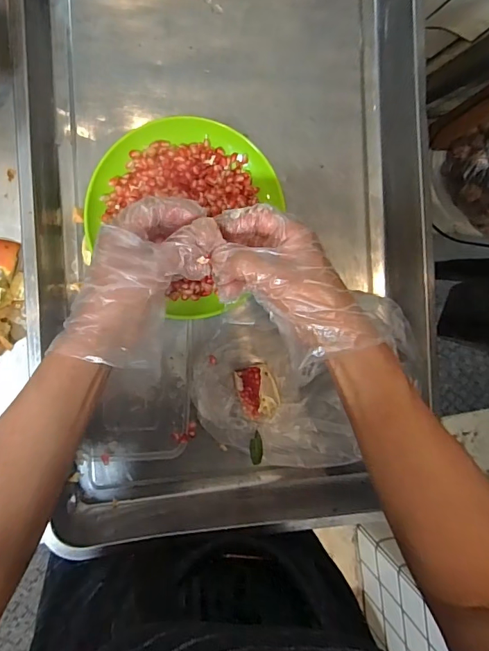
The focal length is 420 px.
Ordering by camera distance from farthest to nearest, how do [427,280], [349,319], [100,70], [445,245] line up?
[445,245]
[427,280]
[100,70]
[349,319]

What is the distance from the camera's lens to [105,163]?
1.252ft

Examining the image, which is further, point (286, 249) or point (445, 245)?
point (445, 245)

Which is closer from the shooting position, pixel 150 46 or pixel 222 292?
pixel 222 292

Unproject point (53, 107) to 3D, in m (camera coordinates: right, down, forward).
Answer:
(-0.186, -0.211, 0.370)

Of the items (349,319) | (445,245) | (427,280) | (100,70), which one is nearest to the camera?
(349,319)

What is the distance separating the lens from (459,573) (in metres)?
0.308

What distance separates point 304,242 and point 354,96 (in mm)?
225

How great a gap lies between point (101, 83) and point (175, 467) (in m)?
0.399

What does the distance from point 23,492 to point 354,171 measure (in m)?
0.419

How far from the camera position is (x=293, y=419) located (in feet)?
1.550

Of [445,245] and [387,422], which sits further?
[445,245]

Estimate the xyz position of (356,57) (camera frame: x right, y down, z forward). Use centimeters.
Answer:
(11.9, -28.6, 43.7)

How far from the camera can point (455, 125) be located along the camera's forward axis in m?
0.901

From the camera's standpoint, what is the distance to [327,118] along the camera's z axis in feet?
1.454

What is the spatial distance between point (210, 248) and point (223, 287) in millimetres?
35

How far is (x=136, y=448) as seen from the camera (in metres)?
0.441

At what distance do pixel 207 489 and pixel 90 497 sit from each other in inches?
4.66

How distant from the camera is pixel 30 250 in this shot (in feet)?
1.152

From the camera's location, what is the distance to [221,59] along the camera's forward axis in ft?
1.350

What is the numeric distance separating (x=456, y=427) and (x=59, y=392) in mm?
1600

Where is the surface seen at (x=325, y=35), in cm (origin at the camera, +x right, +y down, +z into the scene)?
(8.6, -30.9, 42.8)

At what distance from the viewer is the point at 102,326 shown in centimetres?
29.2
